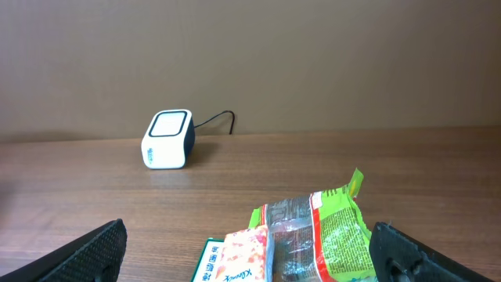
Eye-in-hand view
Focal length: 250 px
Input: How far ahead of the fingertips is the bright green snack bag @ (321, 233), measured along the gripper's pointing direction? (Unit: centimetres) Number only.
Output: 12.3
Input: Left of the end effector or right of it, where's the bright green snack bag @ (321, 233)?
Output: right
